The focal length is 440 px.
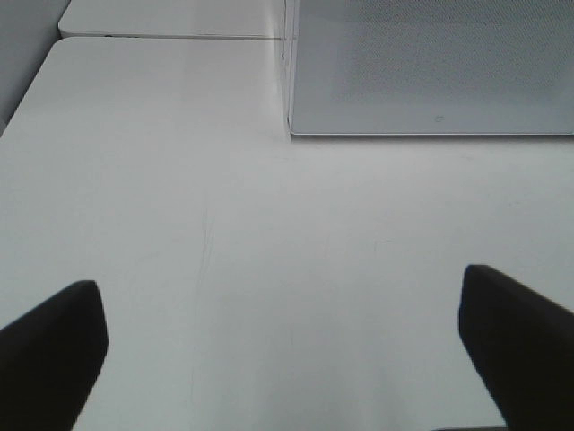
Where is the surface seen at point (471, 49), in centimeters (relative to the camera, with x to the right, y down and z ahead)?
(18.2, -14.3, 43.7)

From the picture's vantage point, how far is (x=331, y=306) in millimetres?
387

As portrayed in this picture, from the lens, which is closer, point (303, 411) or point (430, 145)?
point (303, 411)

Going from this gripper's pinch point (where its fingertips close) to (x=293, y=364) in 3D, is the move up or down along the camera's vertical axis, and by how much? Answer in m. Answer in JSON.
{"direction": "down", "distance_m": 0.102}

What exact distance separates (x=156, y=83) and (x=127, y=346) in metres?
0.366

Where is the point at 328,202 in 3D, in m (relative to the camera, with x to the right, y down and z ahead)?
(0.046, 0.007, 0.465)

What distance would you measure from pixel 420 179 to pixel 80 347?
433 millimetres

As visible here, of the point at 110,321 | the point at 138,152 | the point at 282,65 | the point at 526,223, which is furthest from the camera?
the point at 282,65

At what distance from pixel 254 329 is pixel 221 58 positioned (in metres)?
0.418

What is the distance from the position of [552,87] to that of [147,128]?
45.7cm

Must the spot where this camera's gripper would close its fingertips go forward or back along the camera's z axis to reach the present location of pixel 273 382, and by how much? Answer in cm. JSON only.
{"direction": "forward", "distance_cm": 22.3}

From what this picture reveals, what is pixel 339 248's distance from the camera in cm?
42.8

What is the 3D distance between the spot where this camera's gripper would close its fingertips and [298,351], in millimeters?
258

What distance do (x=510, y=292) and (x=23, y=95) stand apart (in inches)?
25.64

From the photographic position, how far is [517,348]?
0.097 metres

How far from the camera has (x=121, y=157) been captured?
50.7 centimetres

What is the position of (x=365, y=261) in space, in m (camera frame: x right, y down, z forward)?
(0.076, 0.062, 0.418)

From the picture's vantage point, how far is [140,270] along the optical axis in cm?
40.9

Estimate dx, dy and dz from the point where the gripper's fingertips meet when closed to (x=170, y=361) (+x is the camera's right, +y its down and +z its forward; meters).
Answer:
(-0.091, 0.099, 0.233)

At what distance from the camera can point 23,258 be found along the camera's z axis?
0.415 meters

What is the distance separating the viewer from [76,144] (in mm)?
520

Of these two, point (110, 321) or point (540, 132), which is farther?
point (540, 132)

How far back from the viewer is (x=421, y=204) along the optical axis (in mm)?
464

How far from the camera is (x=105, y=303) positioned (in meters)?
0.385

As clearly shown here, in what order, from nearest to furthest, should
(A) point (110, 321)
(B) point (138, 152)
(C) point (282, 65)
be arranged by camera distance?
(A) point (110, 321)
(B) point (138, 152)
(C) point (282, 65)

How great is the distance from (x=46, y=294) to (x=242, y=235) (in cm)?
17.9

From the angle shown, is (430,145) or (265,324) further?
(430,145)
